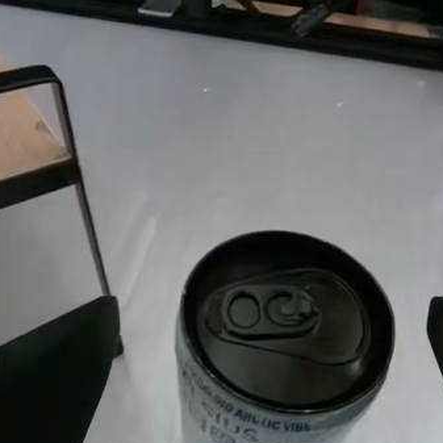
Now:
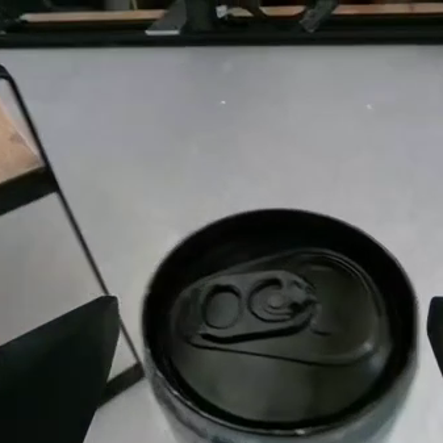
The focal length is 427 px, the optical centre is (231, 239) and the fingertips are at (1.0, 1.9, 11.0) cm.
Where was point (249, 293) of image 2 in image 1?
[266, 301]
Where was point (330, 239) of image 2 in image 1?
[329, 262]
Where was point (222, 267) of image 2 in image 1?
[243, 277]
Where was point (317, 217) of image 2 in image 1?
[320, 243]
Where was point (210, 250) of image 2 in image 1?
[231, 260]
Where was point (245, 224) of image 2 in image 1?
[260, 241]
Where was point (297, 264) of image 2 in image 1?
[303, 281]
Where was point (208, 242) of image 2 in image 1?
[229, 253]
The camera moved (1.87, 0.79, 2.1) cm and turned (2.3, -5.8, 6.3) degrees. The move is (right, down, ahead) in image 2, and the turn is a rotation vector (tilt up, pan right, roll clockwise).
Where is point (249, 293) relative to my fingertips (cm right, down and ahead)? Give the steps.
In image 1: (266, 301)
Lens distortion: small
Without the rotation = (266, 301) rotated by (-2.3, 5.8, -6.3) degrees = (318, 313)
Shift in x = 318 - 249 = 69 px
Pixels from centre = 318 - 231 = 87 px
Depth = (focal length * move right - pixels from centre * move ahead) / shift = (427 * 1.87 - 87 * 2.1) / 69 = (798.49 - 182.7) / 69 = 615.79 / 69 = 8.9 cm
Right of the camera = (x - centre x) * depth / focal length = (249 - 231) * 8.9 / 427 = 0.4 cm
Down from the camera = (y - centre y) * depth / focal length = (293 - 239) * 8.9 / 427 = 1.1 cm
From the fingertips = (right, down, depth) - fingertips = (0.4, 1.1, 8.9) - (1.0, 1.9, 11.0) = (-0.6, -0.8, -2.1) cm
Between the fingers? maybe
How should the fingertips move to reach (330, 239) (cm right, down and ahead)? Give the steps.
In image 1: (329, 262)
Lens distortion: small
Without the rotation = (329, 262) rotated by (-2.3, 5.8, -6.3) degrees = (379, 266)
Shift in x = 379 - 330 = 49 px
Pixels from centre = 379 - 231 = 148 px
Depth = (focal length * move right - pixels from centre * move ahead) / shift = (427 * 1.87 - 148 * 2.1) / 49 = (798.49 - 310.8) / 49 = 487.69 / 49 = 10.0 cm
Right of the camera = (x - centre x) * depth / focal length = (330 - 231) * 10.0 / 427 = 2.3 cm
Down from the camera = (y - centre y) * depth / focal length = (239 - 239) * 10.0 / 427 = 0.0 cm
From the fingertips = (right, down, depth) - fingertips = (2.3, 0.0, 10.0) - (1.0, 1.9, 11.0) = (1.3, -1.9, -1.0) cm
Between the fingers? no
